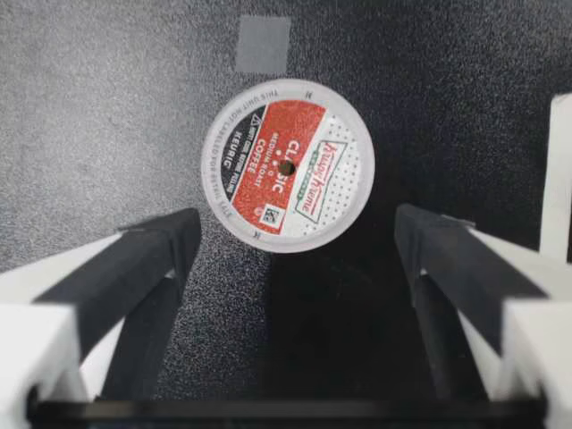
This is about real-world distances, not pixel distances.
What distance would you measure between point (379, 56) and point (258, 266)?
0.09m

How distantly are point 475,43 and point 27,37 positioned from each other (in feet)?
0.53

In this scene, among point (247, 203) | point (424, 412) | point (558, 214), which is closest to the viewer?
point (424, 412)

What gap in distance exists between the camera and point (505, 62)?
0.20 metres

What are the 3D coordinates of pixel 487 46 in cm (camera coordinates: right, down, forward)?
(7.0, -6.1, 19.6)

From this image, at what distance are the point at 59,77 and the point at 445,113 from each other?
14.1 cm

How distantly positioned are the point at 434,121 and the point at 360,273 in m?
0.06

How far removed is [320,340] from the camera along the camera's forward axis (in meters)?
0.20

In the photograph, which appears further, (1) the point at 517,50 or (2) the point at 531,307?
(1) the point at 517,50

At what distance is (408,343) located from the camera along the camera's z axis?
0.20 metres

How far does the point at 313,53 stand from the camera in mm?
202

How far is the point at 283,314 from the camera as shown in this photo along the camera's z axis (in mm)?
202

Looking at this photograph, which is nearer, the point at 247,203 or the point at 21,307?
the point at 21,307

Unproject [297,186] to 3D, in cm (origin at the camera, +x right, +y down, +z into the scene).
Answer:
(0.4, -1.1, 16.6)

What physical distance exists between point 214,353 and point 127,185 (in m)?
0.07

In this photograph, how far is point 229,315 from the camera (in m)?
0.20

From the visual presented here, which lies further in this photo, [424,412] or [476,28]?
[476,28]

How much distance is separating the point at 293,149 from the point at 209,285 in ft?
0.22

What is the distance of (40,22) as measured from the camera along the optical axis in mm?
211

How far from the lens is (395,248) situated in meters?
0.20

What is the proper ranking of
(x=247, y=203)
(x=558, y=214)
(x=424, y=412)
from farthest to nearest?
(x=558, y=214) > (x=247, y=203) > (x=424, y=412)

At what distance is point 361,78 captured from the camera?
201 millimetres

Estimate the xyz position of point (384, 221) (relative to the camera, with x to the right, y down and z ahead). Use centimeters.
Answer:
(3.5, -0.1, 20.0)
